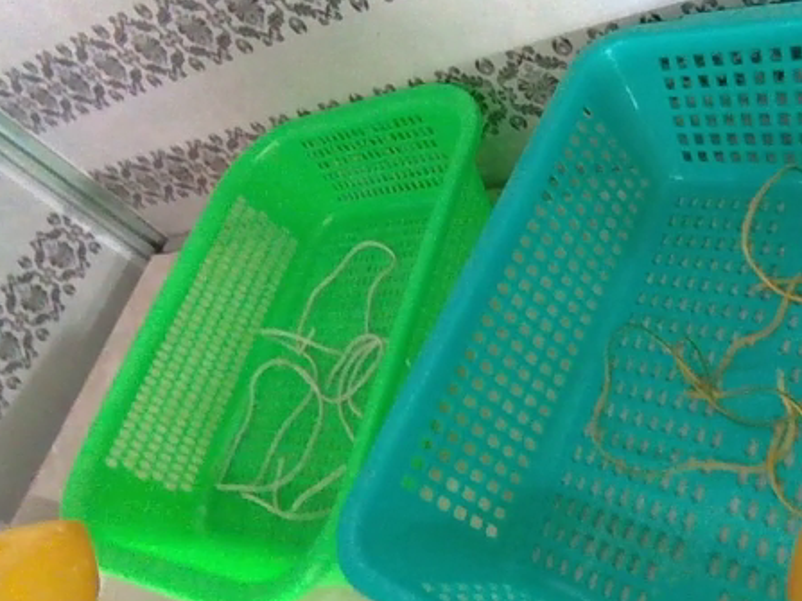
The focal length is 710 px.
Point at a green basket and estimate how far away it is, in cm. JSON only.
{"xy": [377, 167], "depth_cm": 59.3}
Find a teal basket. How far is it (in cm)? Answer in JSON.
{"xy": [585, 587], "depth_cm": 36.3}
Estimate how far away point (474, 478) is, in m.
0.381
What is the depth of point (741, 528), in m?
0.340
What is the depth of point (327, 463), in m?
0.500
